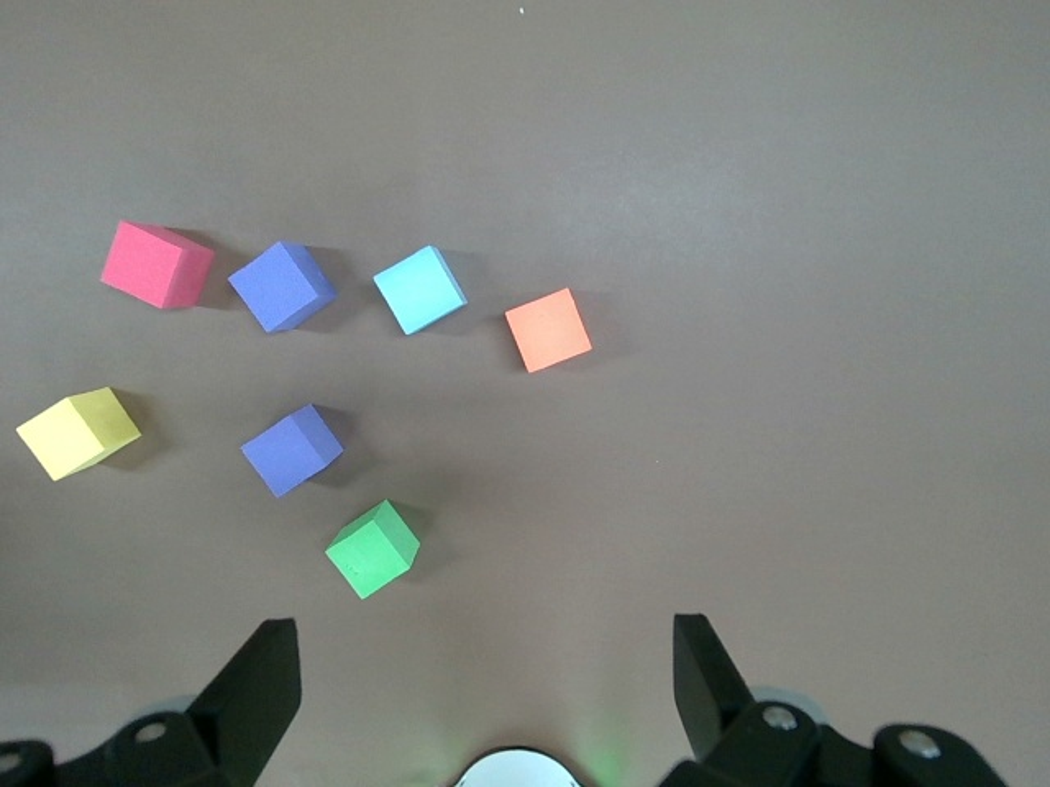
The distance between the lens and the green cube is 615mm.
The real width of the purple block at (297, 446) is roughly 76mm.
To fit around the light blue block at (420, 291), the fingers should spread 63mm.
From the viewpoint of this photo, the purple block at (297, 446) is 598mm away.
